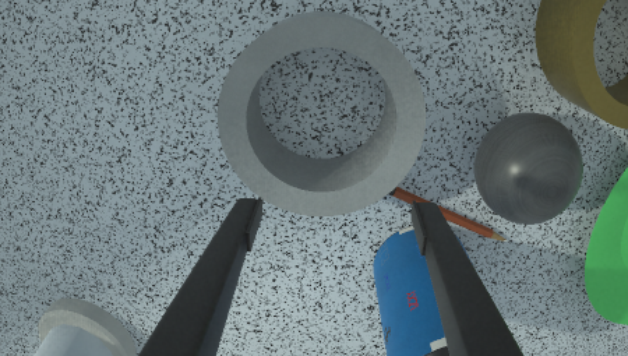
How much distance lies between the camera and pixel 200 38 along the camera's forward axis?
25.6 centimetres

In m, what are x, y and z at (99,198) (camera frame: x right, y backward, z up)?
(-0.153, -0.302, -0.017)

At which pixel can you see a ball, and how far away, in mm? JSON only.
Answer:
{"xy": [528, 168], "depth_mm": 220}

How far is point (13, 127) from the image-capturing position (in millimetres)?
282

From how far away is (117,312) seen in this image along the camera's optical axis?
1.131 ft

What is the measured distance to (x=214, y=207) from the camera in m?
0.30

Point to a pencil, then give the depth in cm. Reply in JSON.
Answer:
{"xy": [450, 215], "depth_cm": 29.3}

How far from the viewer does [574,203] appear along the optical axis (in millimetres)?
296

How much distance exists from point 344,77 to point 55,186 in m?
0.22

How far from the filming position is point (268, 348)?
353 mm

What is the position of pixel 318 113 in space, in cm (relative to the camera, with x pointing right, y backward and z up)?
(0.3, -27.4, 3.9)

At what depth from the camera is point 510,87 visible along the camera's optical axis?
0.864ft

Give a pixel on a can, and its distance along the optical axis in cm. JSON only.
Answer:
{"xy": [415, 334], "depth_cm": 21.4}

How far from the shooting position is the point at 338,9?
248mm

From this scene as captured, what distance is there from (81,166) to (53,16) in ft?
0.34
